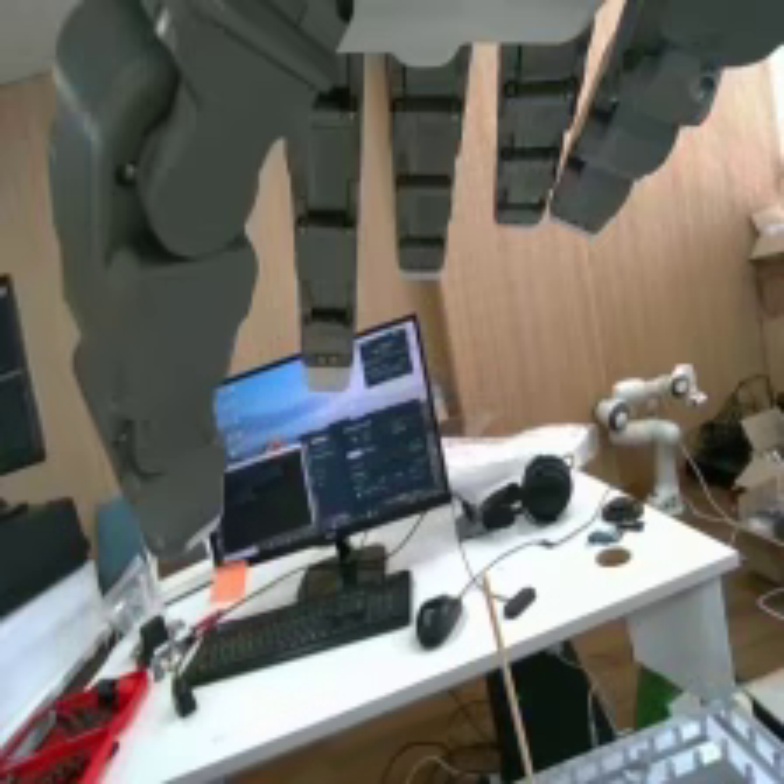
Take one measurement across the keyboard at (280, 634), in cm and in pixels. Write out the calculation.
True size ≈ 42.1 cm
Endpoints: (195, 659), (411, 597)
Size in the image = √((411 − 195)² + (659 − 597)²) = 225 px
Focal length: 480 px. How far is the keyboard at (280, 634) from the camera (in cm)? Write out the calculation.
Depth = focal length × true size / size in the image = 480 × 42.1 / 225 = 89.8 cm
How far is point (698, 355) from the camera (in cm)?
287.1
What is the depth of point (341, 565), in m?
1.097
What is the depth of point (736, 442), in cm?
272.3
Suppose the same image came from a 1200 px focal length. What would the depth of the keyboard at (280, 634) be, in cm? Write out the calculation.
Depth = focal length × true size / size in the image = 1200 × 42.1 / 225 = 224.5 cm
